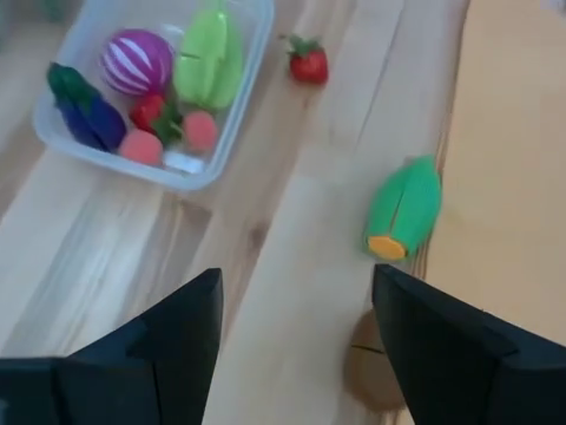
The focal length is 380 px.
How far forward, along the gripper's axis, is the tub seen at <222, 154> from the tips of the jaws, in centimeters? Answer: 14.8 centimeters
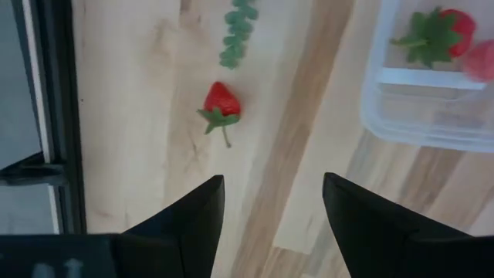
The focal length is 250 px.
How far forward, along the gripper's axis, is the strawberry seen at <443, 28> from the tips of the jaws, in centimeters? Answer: 7.9 centimeters
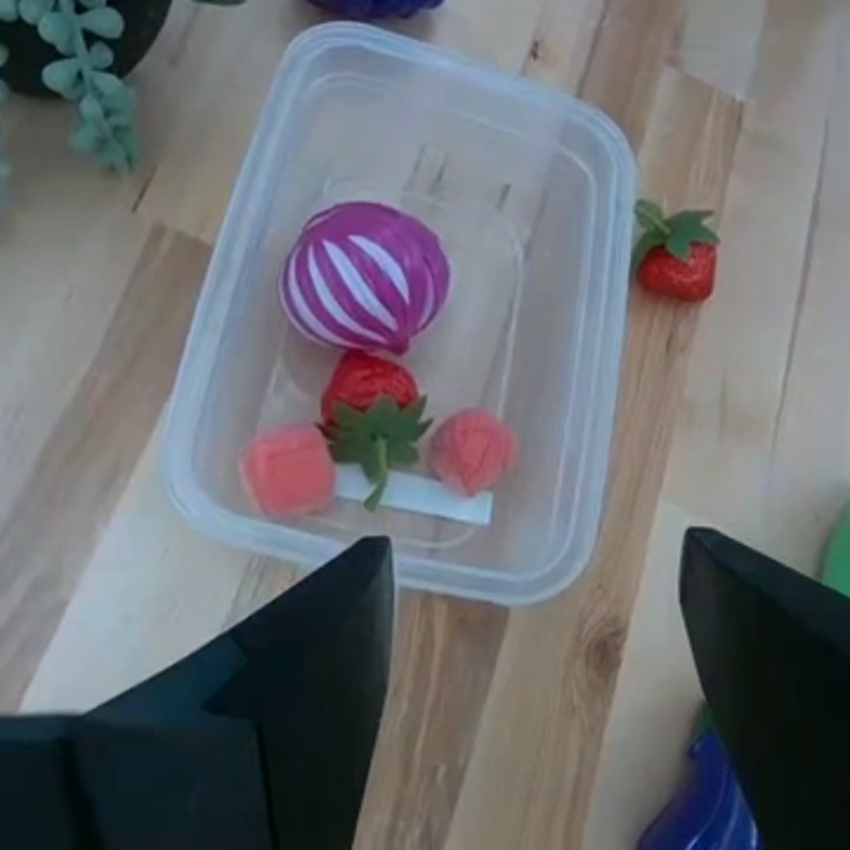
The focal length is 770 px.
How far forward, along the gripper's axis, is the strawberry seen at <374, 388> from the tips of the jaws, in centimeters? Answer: 13.1 centimeters
